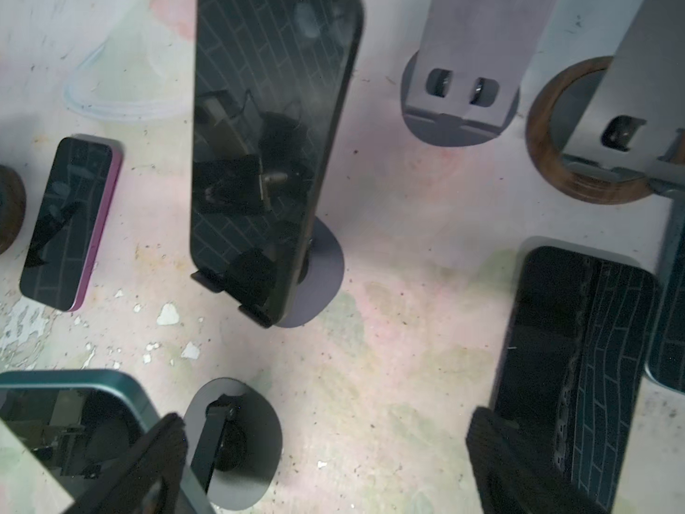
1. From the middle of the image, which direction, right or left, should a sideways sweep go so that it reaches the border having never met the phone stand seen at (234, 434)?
right
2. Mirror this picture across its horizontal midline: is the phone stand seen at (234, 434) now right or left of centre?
left
